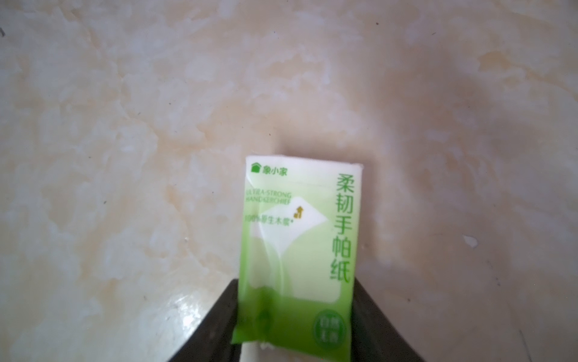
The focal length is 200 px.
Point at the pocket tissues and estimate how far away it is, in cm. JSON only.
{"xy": [300, 238], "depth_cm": 7.6}
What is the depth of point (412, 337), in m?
0.095
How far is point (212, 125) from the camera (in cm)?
12.9
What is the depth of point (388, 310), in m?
0.099
